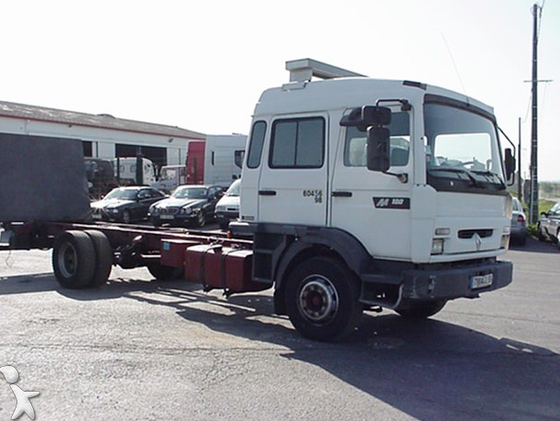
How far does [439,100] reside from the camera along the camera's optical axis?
6.63 m

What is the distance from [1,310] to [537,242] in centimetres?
1752

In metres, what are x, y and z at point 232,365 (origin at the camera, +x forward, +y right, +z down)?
(6.06, -0.47, 1.51)

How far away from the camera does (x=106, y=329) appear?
747 centimetres

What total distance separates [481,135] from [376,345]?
271 centimetres

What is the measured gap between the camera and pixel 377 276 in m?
6.41

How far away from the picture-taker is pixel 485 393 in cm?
539

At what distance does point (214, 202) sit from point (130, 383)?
18245 millimetres

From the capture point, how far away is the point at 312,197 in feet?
23.4

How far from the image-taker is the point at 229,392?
5312 mm

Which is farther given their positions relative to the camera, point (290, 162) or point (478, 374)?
point (290, 162)

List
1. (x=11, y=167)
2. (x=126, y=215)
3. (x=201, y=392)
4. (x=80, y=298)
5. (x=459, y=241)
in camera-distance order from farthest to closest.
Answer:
(x=126, y=215) → (x=11, y=167) → (x=80, y=298) → (x=459, y=241) → (x=201, y=392)

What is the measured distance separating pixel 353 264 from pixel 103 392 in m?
2.78

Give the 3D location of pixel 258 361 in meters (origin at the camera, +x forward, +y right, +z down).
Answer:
(6.22, -0.22, 1.52)

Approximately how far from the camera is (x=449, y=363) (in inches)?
249

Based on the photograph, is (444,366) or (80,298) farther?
(80,298)

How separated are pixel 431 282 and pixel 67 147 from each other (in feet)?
28.7

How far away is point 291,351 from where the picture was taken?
6620 millimetres

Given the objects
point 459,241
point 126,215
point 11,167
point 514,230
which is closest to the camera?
point 459,241

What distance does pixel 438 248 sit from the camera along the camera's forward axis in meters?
6.32

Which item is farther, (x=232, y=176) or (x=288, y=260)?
(x=232, y=176)

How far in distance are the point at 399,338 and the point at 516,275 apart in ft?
20.8

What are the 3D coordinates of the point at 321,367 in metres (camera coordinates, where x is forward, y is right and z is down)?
(6.08, 0.40, 1.54)
